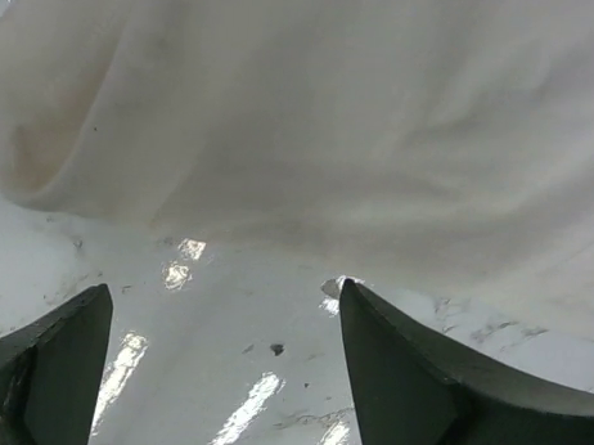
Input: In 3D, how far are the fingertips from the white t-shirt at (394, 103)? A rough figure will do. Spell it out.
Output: Eight centimetres
